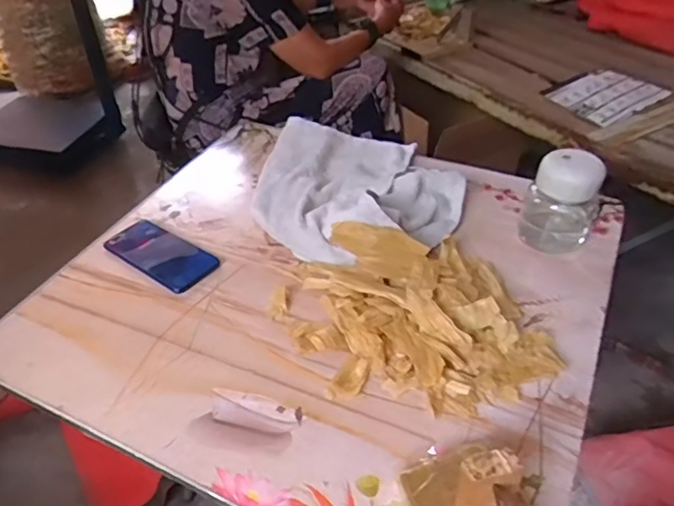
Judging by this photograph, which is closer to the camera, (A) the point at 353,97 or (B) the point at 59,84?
(A) the point at 353,97

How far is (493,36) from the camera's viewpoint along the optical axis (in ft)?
4.535

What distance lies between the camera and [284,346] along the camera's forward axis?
22.21 inches

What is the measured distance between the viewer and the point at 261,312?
0.601m

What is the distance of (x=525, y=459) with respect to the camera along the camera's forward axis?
0.479 meters

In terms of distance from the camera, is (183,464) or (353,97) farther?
(353,97)

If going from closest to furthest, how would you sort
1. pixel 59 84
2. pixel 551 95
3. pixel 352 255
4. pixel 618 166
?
pixel 352 255, pixel 618 166, pixel 551 95, pixel 59 84

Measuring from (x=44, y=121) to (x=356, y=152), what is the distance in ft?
4.823

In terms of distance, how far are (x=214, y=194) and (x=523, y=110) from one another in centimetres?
65.5

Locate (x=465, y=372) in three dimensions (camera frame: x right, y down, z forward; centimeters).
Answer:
(12.0, 11.5, 53.2)

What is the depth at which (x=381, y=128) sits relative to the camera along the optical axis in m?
1.239

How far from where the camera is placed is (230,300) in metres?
0.615

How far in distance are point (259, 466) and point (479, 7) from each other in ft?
4.469

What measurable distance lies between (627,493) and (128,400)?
25.31 inches

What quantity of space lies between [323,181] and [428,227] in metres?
0.163

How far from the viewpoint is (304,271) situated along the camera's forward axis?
64.4 centimetres

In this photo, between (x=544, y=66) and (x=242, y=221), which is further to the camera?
(x=544, y=66)

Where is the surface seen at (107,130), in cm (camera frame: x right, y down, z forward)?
(-70.4, -37.1, 165.9)

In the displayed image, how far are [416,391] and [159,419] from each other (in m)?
0.244

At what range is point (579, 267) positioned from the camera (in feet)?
2.179

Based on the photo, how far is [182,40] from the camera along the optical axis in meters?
1.101

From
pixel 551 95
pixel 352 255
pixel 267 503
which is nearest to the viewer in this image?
pixel 267 503

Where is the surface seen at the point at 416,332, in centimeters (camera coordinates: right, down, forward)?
(7.7, 8.0, 55.5)
